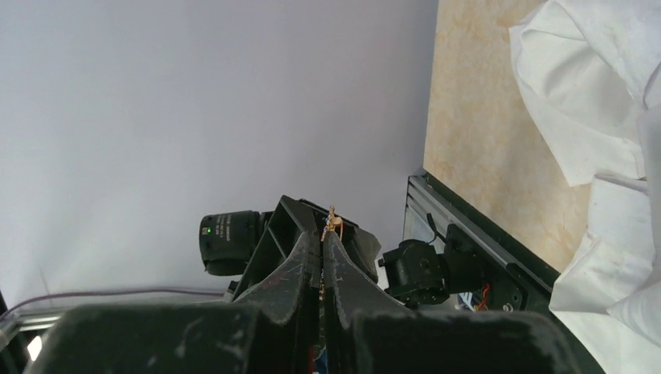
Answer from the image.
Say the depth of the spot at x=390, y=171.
78.0 centimeters
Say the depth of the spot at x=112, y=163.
66.6 centimeters
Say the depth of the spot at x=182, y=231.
74.6 centimeters
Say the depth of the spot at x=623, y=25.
16.0 centimeters
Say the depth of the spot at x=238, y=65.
64.3 centimeters
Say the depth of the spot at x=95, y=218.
70.1 centimeters
